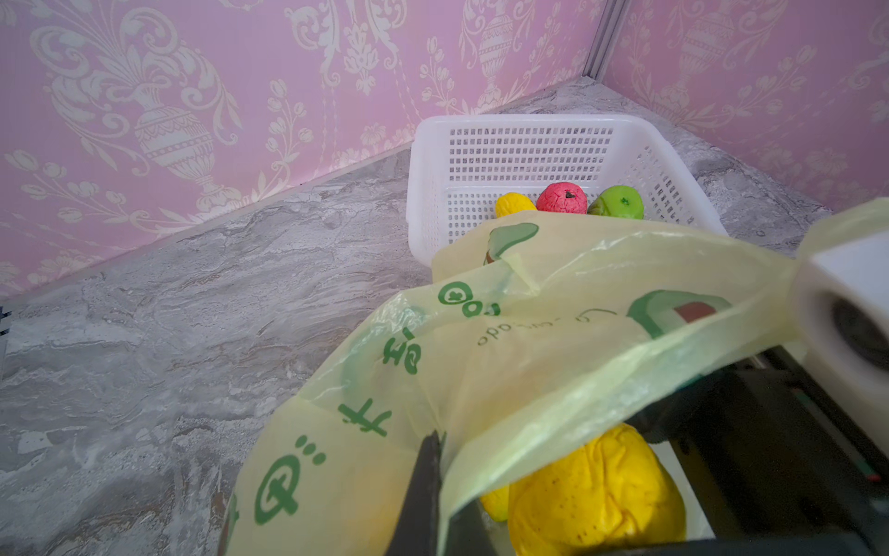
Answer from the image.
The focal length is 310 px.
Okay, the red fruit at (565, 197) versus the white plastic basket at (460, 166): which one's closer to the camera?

The red fruit.

